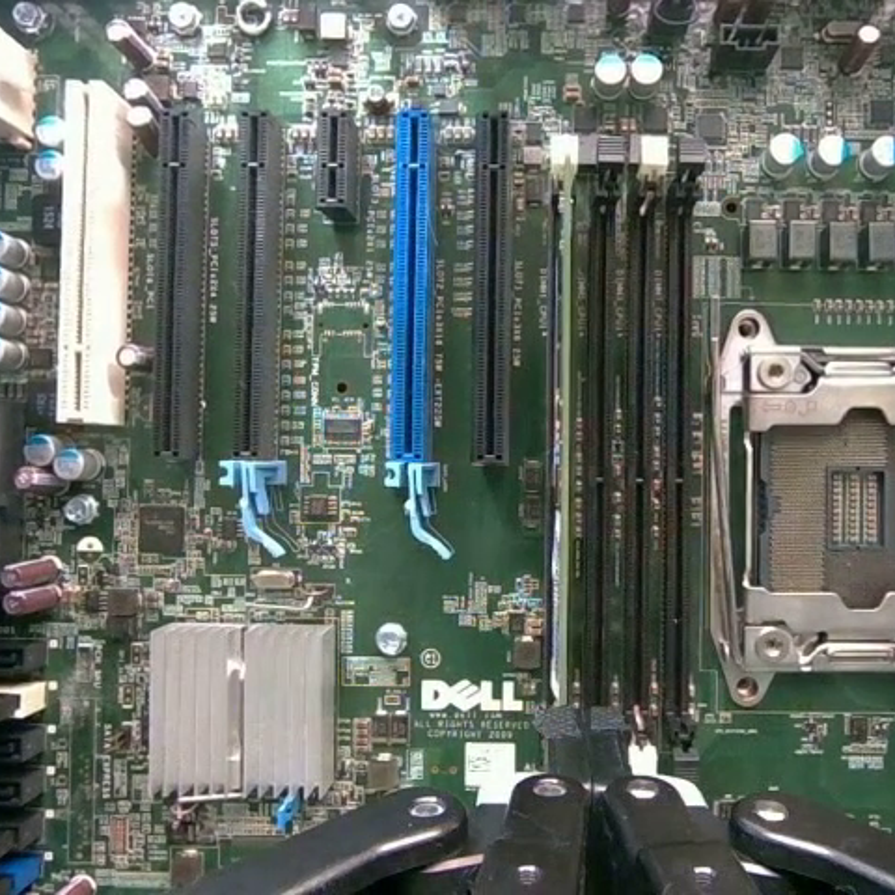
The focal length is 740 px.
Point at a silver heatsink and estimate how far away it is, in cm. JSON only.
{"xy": [241, 694], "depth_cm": 18.5}
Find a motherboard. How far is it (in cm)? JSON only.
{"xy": [461, 371], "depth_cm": 19.5}
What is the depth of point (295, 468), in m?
0.195
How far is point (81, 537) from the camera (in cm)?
19.4
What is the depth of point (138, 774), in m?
0.192
